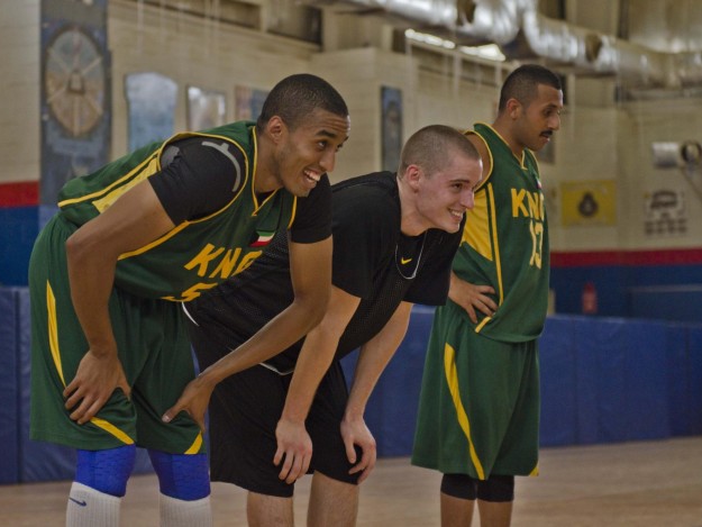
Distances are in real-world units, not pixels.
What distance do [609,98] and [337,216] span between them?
17.9 metres

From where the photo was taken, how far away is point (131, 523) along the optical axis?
5.57 meters

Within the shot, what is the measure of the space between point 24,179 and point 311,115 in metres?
8.22

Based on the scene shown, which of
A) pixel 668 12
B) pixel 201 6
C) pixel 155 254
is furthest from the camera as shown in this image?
pixel 668 12

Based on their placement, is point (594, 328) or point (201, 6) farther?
point (201, 6)

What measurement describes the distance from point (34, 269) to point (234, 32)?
481 inches

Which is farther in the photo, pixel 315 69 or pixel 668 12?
pixel 668 12

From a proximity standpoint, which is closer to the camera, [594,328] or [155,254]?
[155,254]

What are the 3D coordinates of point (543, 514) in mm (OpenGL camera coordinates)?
(946, -1234, -6219)

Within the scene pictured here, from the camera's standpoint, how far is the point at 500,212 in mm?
4227

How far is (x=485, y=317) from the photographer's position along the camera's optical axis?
4242mm

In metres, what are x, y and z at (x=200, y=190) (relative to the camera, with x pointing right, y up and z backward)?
(-0.32, 0.15, -2.65)

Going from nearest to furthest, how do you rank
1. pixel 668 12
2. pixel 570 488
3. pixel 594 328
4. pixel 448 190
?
pixel 448 190, pixel 570 488, pixel 594 328, pixel 668 12

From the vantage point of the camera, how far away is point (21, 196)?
10569 millimetres

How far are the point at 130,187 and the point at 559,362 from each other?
351 inches

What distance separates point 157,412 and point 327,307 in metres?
0.50

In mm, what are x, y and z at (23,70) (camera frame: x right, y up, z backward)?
(-2732, 1609, -10514)

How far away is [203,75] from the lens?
564 inches

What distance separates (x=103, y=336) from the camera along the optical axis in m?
2.77

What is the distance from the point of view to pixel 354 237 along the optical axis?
332 centimetres

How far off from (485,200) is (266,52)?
11.3 metres

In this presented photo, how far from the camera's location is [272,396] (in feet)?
11.3

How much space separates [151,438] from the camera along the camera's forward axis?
9.89 ft
